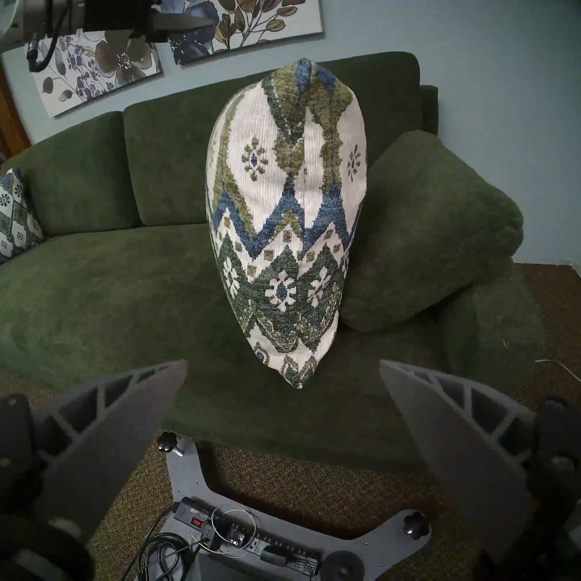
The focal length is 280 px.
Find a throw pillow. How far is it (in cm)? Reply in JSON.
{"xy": [437, 228], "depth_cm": 34.4}
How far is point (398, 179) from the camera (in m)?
0.47
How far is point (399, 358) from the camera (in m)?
0.44
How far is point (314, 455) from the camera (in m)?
0.67
